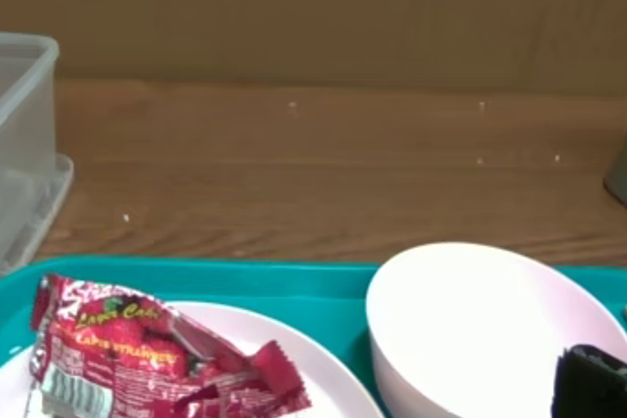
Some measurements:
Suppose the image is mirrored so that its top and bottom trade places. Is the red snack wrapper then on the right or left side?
left
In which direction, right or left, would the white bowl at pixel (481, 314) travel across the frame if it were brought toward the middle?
left
